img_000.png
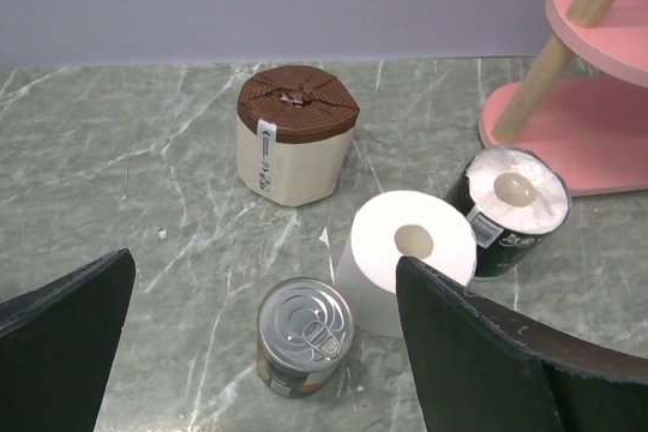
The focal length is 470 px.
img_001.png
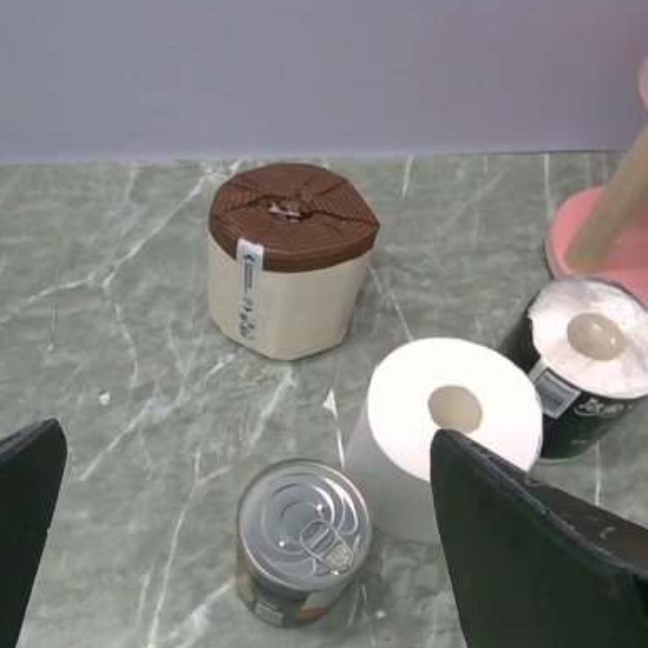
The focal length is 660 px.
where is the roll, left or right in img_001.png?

right

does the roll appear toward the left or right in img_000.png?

right

